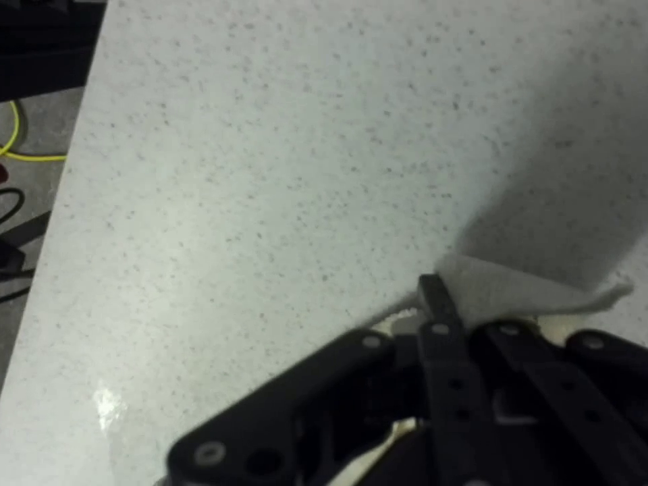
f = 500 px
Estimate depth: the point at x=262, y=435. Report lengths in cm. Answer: 9.1
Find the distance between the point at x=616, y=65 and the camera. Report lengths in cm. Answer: 14.5
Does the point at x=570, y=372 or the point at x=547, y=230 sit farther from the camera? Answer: point at x=547, y=230
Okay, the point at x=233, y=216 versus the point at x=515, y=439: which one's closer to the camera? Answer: point at x=515, y=439
